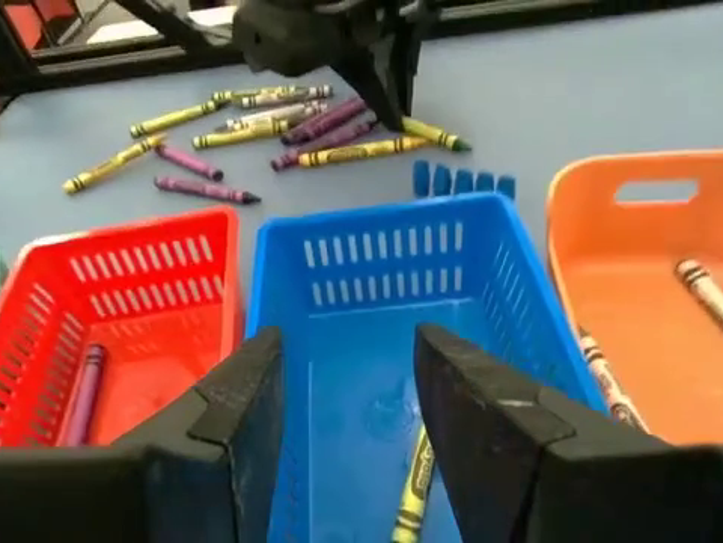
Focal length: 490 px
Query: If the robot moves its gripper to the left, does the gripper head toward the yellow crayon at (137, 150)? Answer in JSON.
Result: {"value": true}
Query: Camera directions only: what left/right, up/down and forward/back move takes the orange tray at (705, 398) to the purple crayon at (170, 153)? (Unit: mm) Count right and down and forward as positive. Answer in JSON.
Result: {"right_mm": -264, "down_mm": -144, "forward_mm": 198}
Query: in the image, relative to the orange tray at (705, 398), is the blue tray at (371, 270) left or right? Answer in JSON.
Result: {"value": "left"}
